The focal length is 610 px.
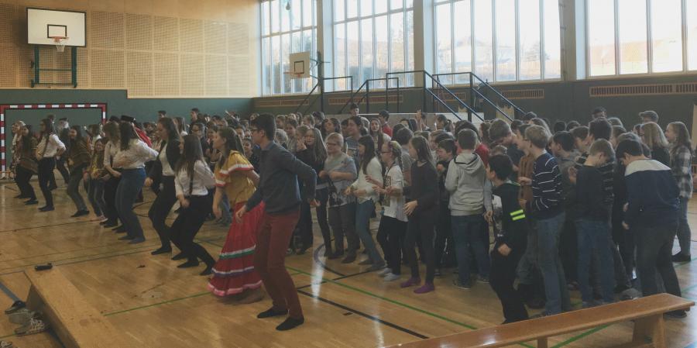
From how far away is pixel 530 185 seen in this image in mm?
5223

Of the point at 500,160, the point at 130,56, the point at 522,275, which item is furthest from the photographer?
the point at 130,56

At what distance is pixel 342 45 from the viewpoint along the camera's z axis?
22.1m

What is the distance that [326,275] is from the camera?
21.5ft

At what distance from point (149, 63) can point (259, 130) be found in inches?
755

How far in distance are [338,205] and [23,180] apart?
8624 millimetres

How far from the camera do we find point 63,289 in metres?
5.00

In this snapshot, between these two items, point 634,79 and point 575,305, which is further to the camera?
point 634,79

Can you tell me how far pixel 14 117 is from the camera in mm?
19375

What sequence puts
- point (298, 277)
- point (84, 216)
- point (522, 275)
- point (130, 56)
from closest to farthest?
point (522, 275)
point (298, 277)
point (84, 216)
point (130, 56)

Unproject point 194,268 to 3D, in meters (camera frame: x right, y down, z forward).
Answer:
(-1.78, 1.09, 7.00)

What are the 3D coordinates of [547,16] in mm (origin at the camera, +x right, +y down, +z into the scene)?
(5299, -4194, 16141)

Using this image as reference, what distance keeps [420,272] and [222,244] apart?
9.82 ft

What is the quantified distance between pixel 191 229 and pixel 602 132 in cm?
425

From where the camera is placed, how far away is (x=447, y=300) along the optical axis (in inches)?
220

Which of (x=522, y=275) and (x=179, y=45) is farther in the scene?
(x=179, y=45)

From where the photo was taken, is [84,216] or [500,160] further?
[84,216]

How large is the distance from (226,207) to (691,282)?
21.4ft

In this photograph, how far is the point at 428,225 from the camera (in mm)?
5762

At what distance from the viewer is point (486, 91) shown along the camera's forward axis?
1692 centimetres

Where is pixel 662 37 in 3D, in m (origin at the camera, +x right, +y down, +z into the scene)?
(7.25, -3.15, 13.97)

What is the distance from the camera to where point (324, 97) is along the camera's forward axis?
21750mm

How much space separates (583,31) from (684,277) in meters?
10.6
